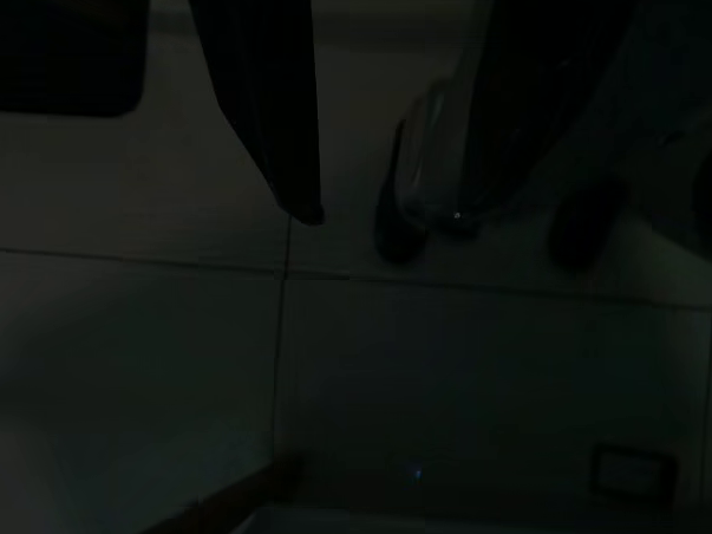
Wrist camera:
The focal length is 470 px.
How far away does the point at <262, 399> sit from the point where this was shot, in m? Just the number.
0.640
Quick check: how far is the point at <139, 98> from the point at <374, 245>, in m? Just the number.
0.391
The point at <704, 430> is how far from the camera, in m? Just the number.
0.611
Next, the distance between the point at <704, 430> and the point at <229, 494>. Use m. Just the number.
0.602
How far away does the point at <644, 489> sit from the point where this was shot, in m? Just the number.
0.610
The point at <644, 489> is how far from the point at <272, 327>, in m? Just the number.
0.537
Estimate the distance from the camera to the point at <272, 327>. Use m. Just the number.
0.641
